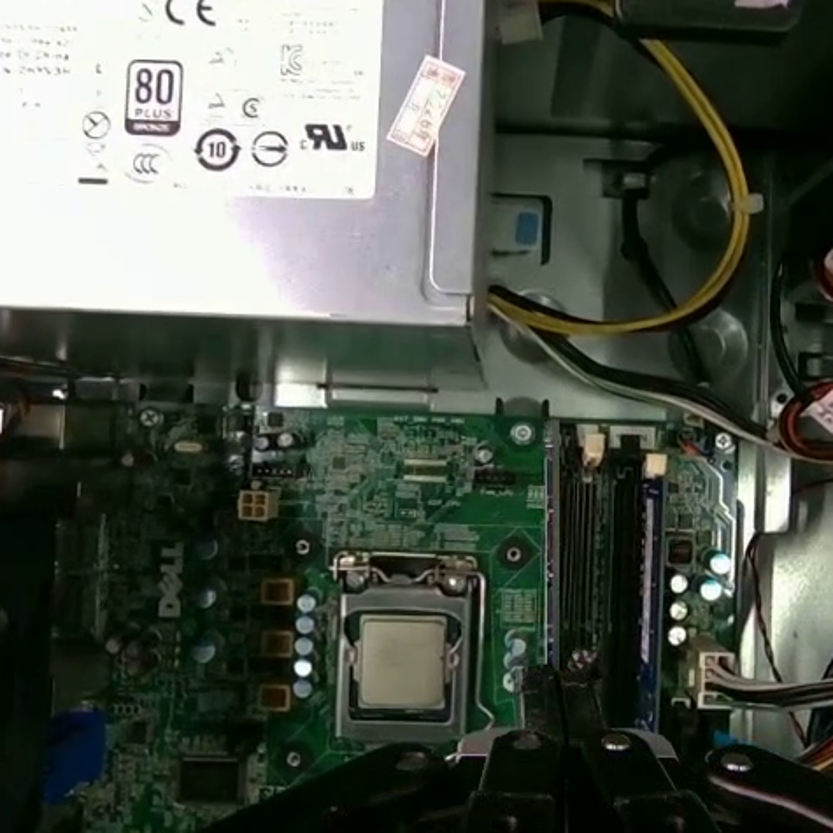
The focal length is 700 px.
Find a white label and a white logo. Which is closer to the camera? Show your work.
White label: pixel (437, 79), depth ≈ 10.9 cm
White logo: pixel (172, 553), depth ≈ 24.6 cm
Comparison: 10.9 < 24.6
Answer: white label
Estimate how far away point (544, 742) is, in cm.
11.1
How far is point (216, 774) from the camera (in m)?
0.243
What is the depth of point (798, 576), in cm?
26.7
